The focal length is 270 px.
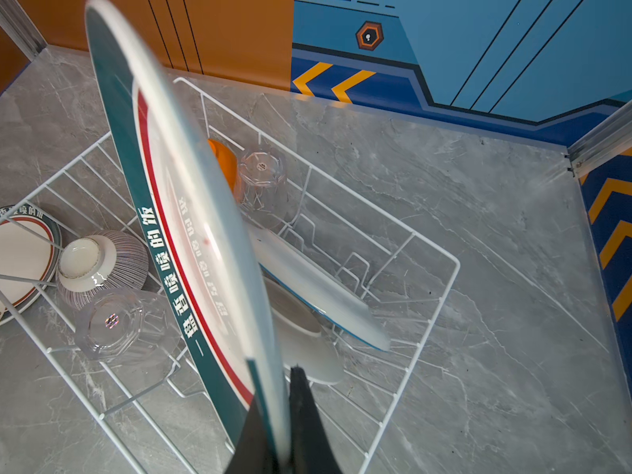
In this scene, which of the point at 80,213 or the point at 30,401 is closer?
the point at 30,401

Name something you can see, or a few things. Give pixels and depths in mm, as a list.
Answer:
- teal-rimmed plate [3, 263]: 344 mm

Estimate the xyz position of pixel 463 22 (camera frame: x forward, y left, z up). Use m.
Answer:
(0.432, -0.223, 0.309)

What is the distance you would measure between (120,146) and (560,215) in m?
0.637

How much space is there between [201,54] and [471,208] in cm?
59.3

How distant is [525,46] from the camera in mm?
451

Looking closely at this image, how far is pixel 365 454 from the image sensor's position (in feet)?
1.089

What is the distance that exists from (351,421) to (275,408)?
12.90 inches

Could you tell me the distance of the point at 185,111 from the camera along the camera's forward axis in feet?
0.212

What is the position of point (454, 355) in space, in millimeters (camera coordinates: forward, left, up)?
(392, -184, -149)

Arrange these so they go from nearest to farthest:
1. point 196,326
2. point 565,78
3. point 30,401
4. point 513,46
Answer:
1. point 196,326
2. point 30,401
3. point 513,46
4. point 565,78

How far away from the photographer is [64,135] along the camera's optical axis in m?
0.441

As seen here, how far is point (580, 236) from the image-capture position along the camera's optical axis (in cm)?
49.2

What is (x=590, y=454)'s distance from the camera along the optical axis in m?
0.372

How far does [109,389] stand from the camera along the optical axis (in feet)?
1.033

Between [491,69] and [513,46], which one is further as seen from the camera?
[491,69]

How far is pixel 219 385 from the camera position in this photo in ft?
0.564

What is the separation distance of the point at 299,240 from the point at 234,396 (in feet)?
0.910
